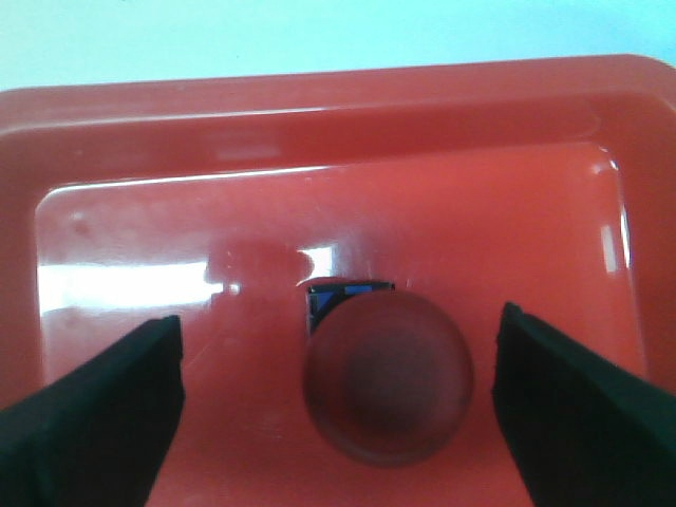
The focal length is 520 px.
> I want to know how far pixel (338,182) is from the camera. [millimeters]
~195 millimeters
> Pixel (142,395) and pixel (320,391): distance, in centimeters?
~4.1 centimeters
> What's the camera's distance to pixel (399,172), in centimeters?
~19.9 centimeters
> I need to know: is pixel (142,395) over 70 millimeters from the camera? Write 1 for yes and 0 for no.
1
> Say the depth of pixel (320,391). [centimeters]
~11.8 centimeters
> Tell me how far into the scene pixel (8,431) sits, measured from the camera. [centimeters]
~6.4 centimeters
